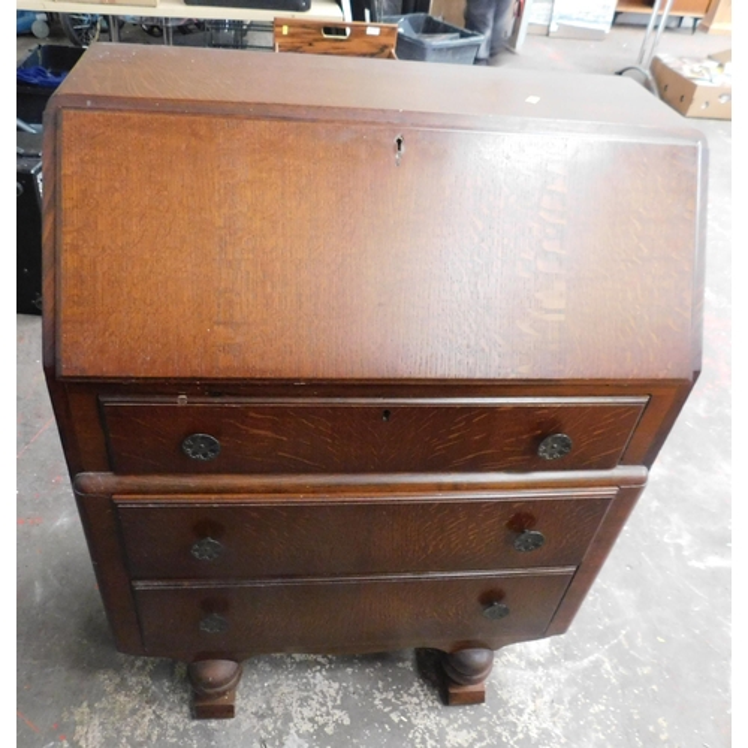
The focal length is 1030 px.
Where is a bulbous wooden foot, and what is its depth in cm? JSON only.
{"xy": [214, 688], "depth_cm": 166.8}
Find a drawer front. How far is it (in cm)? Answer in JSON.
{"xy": [368, 434], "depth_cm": 135.9}
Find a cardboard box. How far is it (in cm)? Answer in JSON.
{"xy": [696, 84], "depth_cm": 394.7}
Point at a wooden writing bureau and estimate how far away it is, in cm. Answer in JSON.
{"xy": [358, 346], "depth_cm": 129.2}
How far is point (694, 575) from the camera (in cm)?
205.0
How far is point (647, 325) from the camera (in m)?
1.343
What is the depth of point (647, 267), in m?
1.346
